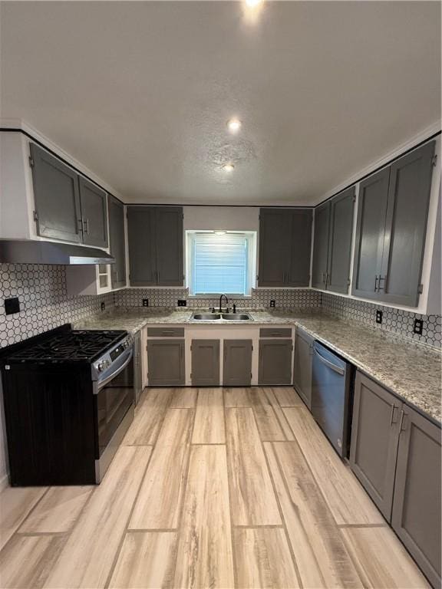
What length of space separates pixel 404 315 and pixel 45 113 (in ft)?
9.90

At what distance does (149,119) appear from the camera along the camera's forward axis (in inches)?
59.0

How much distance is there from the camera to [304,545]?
1.38 m

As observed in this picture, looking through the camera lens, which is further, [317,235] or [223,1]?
[317,235]

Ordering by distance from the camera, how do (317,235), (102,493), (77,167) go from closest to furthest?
(102,493)
(77,167)
(317,235)

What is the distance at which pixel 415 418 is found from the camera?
126cm

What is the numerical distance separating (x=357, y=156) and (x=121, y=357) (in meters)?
2.57

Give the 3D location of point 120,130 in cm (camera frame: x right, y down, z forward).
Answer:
(-67, -109, 163)

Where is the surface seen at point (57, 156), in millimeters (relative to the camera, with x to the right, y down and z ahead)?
(-1273, -1076, 1897)

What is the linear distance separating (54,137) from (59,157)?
0.71 feet

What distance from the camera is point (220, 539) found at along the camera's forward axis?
1.40m

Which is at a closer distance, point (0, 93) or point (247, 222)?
point (0, 93)

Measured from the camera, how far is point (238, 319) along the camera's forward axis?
11.5 ft

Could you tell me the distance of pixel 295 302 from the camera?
371 centimetres

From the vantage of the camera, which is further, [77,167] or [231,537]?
[77,167]

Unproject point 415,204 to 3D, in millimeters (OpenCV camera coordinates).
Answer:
(1302, -604, 1635)

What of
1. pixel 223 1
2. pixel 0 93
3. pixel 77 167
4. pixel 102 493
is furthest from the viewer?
pixel 77 167

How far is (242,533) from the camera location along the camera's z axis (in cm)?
143

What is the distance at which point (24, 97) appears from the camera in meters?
1.33

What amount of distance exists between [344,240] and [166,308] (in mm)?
2488

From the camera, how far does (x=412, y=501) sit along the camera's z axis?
129 cm

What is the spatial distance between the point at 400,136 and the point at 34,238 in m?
2.58

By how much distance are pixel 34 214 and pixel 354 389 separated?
2.59 meters
